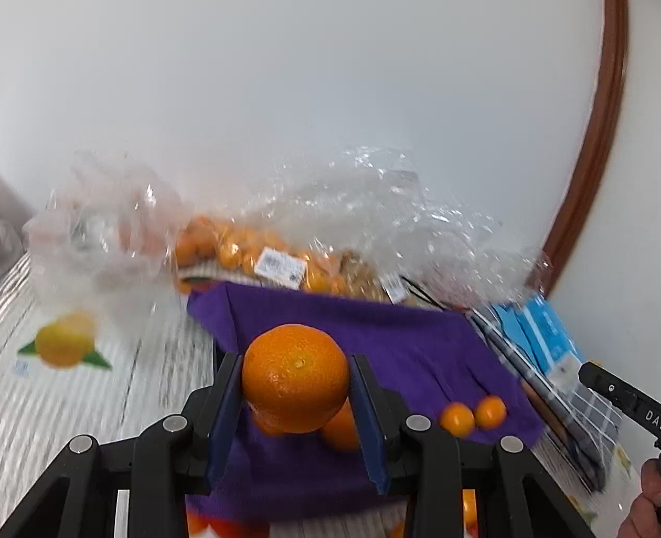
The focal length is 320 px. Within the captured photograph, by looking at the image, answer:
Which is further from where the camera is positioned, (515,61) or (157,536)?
(515,61)

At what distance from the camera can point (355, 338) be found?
35.2 cm

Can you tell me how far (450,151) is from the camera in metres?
0.497

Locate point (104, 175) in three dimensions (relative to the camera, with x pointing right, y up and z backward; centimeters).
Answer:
(-17.3, 7.5, -19.8)

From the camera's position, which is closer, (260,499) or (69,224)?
(260,499)

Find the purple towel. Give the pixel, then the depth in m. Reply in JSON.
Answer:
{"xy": [405, 335], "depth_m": 0.384}

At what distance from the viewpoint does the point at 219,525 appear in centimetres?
14.0

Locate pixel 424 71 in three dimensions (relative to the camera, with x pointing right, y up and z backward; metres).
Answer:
(0.153, 0.304, -0.420)

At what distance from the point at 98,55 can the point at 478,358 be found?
643mm

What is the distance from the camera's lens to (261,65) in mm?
362

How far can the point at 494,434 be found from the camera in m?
0.277

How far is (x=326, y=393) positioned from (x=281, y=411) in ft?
0.054

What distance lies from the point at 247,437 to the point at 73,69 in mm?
501

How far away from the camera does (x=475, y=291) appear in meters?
0.504

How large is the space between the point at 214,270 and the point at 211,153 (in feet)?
0.535

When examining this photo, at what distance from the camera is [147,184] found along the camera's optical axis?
0.225 metres

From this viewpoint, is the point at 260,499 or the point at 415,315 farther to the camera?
the point at 415,315

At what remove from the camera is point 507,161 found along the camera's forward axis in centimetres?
53.6
